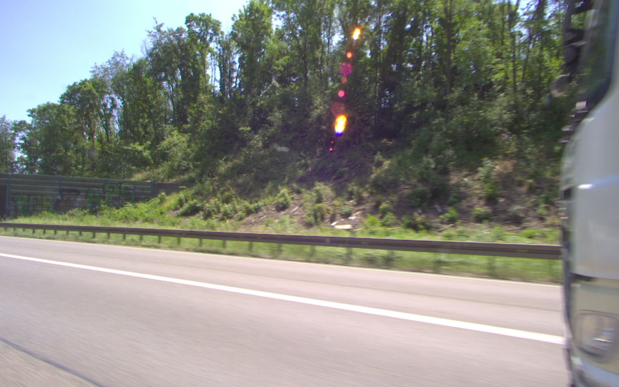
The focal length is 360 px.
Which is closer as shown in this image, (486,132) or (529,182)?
(529,182)

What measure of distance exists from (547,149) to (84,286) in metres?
28.8

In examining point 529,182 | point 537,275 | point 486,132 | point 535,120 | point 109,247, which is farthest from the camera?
point 535,120

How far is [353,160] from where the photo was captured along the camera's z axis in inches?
1327

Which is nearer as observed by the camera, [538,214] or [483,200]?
[538,214]

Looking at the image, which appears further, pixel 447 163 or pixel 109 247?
pixel 447 163

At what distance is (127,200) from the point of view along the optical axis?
36.0 m

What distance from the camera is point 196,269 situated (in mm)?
9337

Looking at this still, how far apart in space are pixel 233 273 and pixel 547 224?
15730 mm

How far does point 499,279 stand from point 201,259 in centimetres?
836

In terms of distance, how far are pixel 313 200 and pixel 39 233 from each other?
17148 mm

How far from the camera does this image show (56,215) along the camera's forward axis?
31990mm

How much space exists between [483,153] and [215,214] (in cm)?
2104

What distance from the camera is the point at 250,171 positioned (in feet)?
125

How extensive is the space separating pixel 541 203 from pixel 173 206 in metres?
28.0

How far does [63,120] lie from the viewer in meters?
80.7

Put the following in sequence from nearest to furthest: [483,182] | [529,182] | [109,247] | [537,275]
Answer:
[537,275]
[109,247]
[529,182]
[483,182]

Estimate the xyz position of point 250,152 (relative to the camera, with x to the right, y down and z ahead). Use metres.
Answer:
(-7.56, -5.06, 46.81)

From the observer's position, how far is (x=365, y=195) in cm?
2555

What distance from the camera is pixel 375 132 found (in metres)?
41.3

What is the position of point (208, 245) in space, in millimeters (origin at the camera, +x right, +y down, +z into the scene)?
(-3993, 2003, 14367)

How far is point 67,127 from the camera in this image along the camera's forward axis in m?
80.6

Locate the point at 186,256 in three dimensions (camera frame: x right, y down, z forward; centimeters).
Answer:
(-407, 201, 1195)
